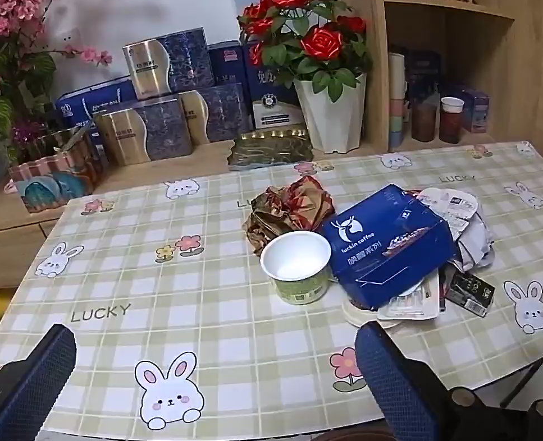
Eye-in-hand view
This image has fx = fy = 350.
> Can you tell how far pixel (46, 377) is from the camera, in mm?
77 mm.
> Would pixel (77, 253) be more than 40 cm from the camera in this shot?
Yes.
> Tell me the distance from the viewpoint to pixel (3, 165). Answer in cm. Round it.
98 cm.
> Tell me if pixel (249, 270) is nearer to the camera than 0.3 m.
No.
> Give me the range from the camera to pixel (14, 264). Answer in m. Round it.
0.81 m.
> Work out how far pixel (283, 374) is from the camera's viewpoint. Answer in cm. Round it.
35 cm.
